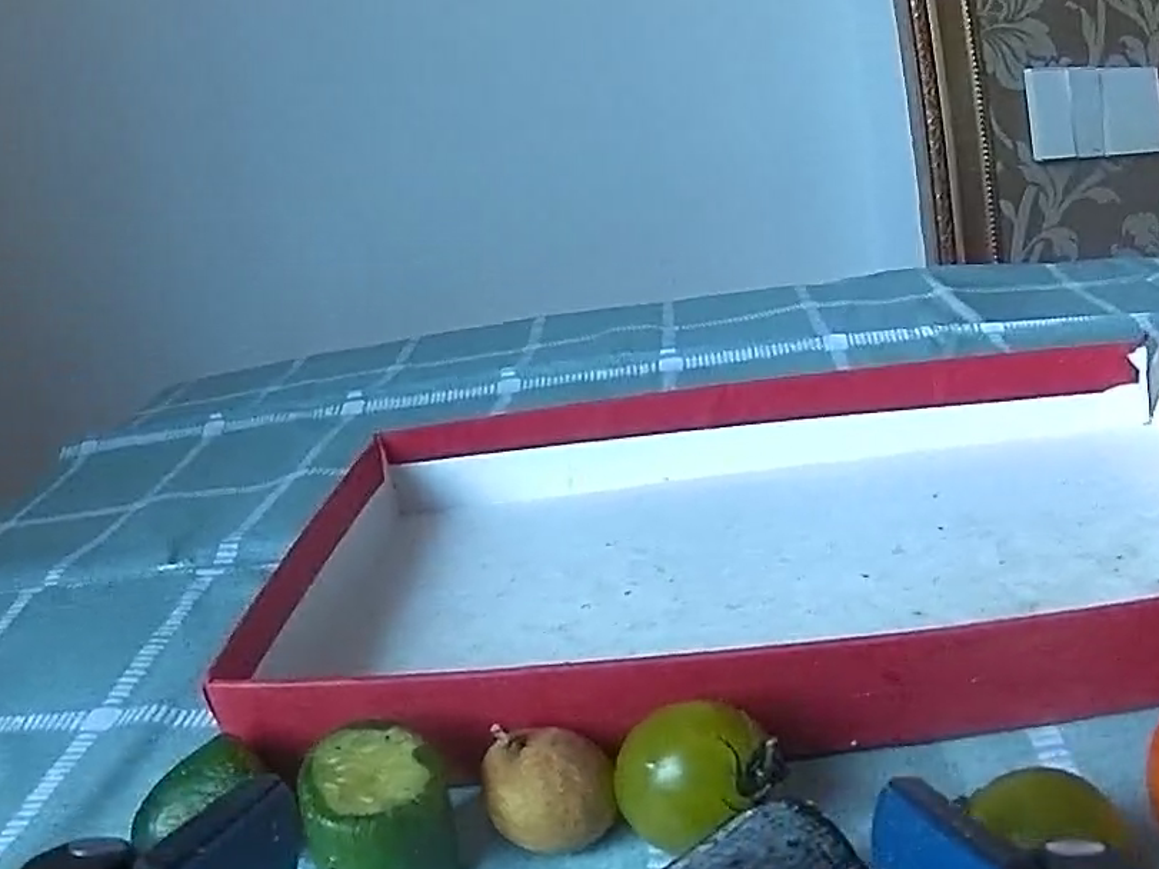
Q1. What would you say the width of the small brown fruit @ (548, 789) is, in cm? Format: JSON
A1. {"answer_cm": 2.8}

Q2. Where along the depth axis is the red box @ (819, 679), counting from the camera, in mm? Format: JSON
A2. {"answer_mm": 229}

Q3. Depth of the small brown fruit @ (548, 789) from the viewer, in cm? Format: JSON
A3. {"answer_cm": 21.9}

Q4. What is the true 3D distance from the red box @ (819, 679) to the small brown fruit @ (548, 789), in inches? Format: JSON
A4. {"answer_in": 2.5}

